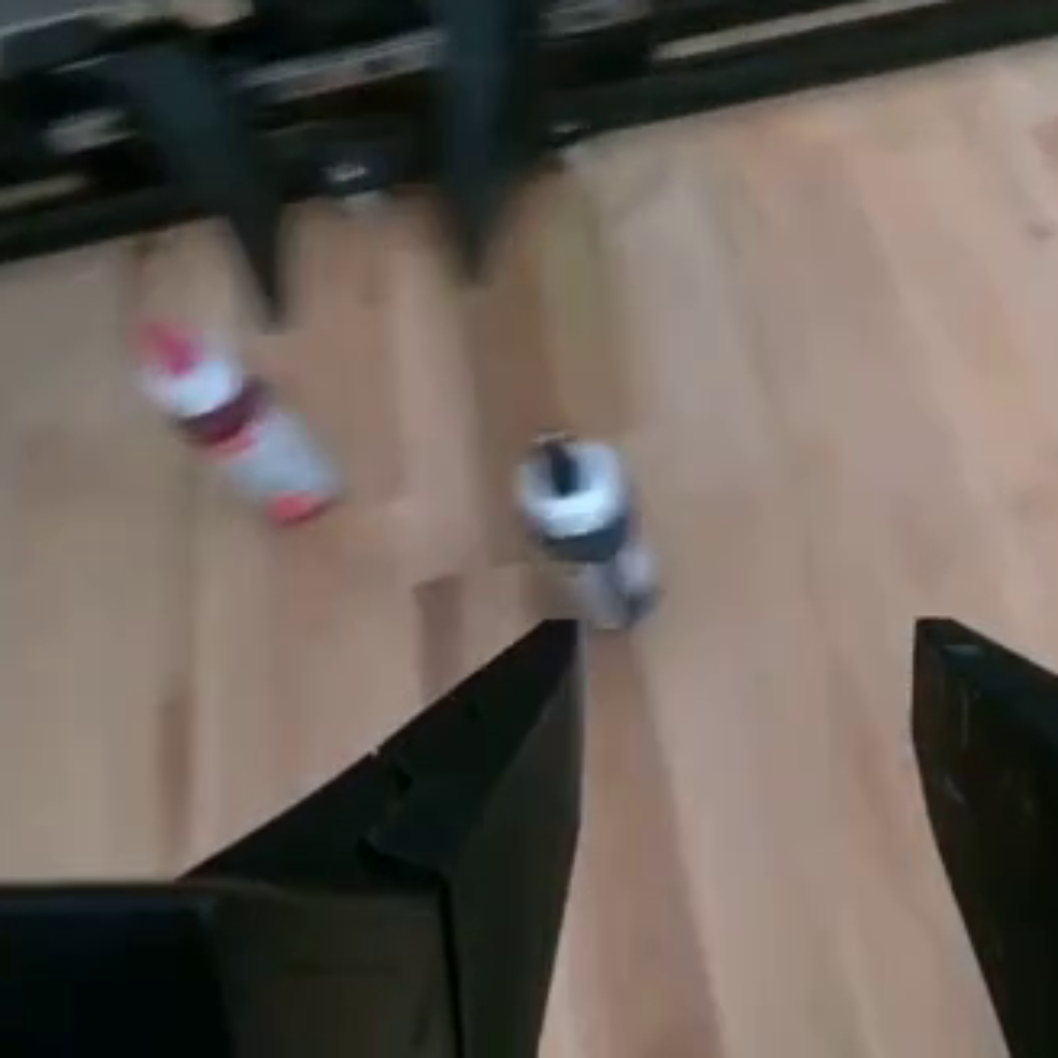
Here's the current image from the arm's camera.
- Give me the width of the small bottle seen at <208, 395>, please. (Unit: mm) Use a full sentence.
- Width-wise, the small bottle seen at <208, 395> comes in at 31 mm.
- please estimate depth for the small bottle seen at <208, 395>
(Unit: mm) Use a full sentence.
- Looking through the camera, the small bottle seen at <208, 395> is about 356 mm away.
